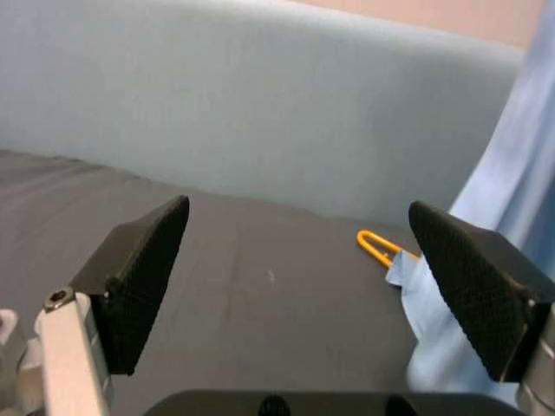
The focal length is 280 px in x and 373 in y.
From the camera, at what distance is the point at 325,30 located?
64.1cm

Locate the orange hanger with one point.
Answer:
(377, 245)

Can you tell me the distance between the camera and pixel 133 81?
2.293 feet

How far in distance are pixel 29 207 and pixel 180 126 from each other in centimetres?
33.4

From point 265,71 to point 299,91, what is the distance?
8.8cm

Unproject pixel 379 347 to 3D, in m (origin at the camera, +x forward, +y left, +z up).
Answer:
(0.410, -0.153, -0.152)

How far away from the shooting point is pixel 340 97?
0.672 meters

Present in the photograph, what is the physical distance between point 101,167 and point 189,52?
1.069 feet

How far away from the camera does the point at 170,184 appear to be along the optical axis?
76.2cm

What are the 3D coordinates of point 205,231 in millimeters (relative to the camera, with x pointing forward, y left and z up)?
(559, 137, -33)

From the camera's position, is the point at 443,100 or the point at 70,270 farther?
the point at 443,100

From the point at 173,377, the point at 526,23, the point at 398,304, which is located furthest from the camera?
the point at 526,23

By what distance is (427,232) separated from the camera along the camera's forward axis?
11.5cm

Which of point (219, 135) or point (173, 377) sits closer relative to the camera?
point (173, 377)

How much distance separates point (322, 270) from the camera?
0.526 m

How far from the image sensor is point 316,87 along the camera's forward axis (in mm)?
670

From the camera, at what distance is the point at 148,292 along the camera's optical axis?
9.4 cm

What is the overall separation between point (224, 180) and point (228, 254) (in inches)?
10.47
